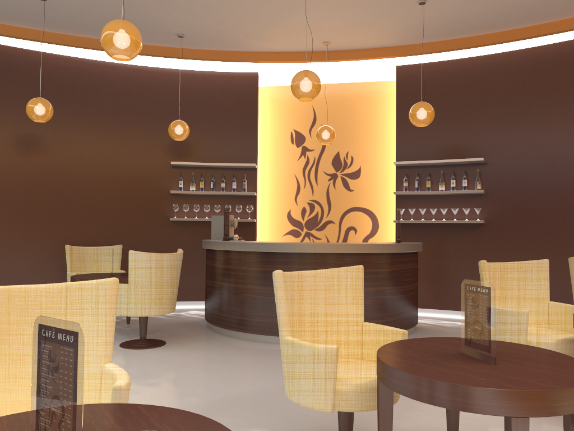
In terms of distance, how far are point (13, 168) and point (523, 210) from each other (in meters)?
7.15

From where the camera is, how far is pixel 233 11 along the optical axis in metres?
6.31

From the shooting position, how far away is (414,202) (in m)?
7.51

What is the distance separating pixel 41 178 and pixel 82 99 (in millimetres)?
1331

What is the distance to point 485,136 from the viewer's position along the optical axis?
7129 millimetres

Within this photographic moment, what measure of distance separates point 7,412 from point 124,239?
587 cm

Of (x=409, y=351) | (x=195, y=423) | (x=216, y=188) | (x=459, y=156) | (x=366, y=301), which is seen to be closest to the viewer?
(x=195, y=423)

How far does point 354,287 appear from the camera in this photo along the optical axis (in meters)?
3.04

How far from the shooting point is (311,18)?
6.49 m

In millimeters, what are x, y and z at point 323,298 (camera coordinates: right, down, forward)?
(220, 502, 3021)

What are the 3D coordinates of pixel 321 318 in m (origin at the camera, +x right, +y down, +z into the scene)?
(0.21, 0.62, 3.00)

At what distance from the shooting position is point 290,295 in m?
2.84

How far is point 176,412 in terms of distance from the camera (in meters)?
1.47

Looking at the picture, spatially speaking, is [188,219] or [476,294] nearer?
[476,294]

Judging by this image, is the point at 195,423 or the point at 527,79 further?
the point at 527,79

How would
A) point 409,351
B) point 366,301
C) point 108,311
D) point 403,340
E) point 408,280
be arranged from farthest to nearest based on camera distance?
point 408,280, point 366,301, point 403,340, point 409,351, point 108,311

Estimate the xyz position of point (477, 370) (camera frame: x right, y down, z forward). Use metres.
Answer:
(0.75, 0.61, 1.96)

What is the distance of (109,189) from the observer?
7.60 meters

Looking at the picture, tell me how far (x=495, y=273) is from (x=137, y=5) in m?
5.15

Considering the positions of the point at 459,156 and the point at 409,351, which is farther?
the point at 459,156

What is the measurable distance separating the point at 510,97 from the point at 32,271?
7.22m

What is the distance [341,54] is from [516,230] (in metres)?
3.62

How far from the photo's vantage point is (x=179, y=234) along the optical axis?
25.9 ft
